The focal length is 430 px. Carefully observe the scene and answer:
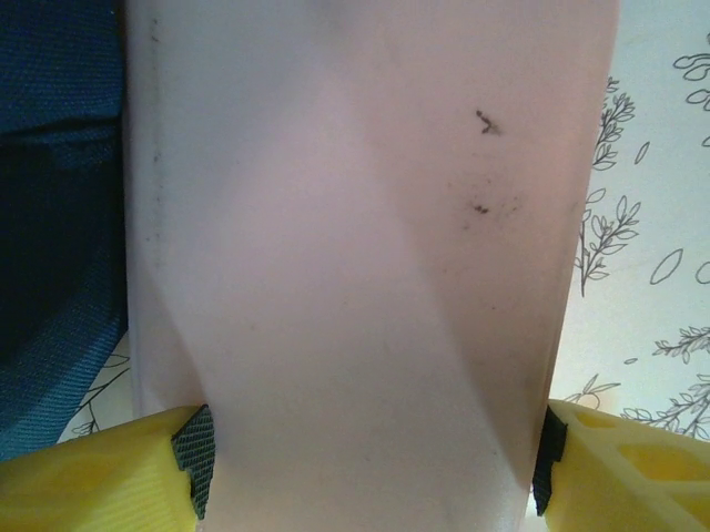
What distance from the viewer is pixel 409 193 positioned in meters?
0.074

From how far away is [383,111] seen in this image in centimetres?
7.2

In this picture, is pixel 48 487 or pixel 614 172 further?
pixel 614 172

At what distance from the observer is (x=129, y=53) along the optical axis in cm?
7.8

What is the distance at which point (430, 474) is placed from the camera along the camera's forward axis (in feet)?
0.285

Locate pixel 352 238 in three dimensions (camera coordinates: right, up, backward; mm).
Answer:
(-1, 5, -77)

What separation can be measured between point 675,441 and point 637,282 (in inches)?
2.22

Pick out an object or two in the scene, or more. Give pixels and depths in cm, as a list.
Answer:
- pink case (355,222): 7.7 cm

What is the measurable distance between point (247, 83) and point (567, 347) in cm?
10.5

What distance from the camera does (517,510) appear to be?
88mm

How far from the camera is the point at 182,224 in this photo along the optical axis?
0.082 meters

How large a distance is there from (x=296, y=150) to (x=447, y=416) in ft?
0.188

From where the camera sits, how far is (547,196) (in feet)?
0.239

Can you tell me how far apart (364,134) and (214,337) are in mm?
49

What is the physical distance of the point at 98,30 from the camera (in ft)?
0.232

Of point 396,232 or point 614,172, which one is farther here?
point 614,172

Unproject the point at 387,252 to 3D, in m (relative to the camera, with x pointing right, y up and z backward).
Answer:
(0.005, 0.003, -0.077)

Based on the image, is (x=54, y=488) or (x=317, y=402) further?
(x=317, y=402)
